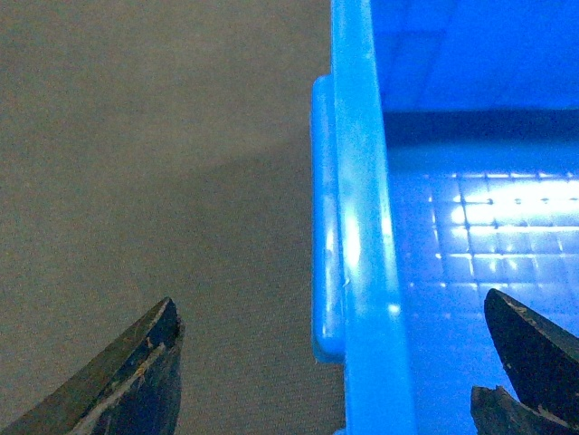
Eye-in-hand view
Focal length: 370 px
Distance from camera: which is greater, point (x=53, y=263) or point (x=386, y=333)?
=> point (x=53, y=263)
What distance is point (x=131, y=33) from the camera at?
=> approx. 39.5 cm
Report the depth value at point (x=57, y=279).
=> approx. 27.2 cm
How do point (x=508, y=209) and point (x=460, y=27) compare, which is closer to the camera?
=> point (x=460, y=27)
